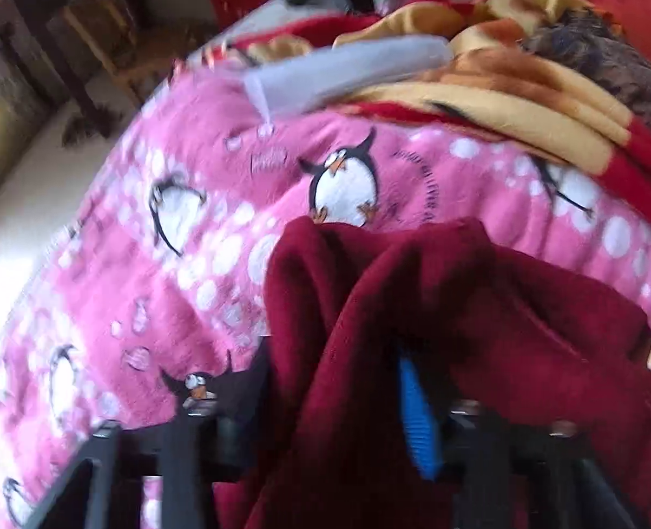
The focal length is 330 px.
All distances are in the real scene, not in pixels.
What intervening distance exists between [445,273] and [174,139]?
7.16 inches

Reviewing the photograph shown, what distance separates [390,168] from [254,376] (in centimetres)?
10.5

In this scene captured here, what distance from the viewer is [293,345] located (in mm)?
97

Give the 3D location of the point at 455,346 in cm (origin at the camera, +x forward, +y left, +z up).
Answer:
(11.0, -4.6, -3.0)

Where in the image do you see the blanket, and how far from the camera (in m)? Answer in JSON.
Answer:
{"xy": [173, 275], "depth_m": 0.179}

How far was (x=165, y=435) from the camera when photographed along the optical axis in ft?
0.210

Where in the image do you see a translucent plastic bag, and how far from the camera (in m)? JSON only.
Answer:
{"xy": [341, 69], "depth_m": 0.183}

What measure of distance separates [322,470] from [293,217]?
0.108 m

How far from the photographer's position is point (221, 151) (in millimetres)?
175

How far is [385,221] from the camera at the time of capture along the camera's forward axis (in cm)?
14.4

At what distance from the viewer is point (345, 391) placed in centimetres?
8.9

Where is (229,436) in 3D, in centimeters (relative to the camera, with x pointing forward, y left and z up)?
(7.0, 2.3, -4.1)

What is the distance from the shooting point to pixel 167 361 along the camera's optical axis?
0.151m

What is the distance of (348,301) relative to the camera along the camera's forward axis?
97 mm

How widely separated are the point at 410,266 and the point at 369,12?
1.004 ft

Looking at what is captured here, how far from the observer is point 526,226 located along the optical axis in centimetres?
13.0

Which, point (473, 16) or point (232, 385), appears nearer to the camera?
point (232, 385)

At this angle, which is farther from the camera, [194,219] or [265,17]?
[265,17]
